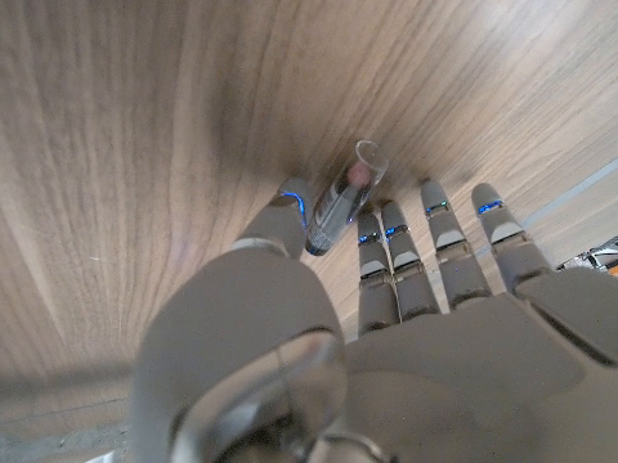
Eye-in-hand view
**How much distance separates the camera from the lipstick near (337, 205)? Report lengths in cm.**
I'd estimate 15.2cm.

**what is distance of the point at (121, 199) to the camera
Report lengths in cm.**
I'd say 14.6cm.

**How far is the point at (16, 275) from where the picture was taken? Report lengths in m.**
Close to 0.177m.

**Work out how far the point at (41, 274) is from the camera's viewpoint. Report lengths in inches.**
The depth is 7.1in.

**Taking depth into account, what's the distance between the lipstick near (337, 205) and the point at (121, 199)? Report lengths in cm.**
That's roughly 10.1cm.

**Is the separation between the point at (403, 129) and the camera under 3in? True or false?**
False.

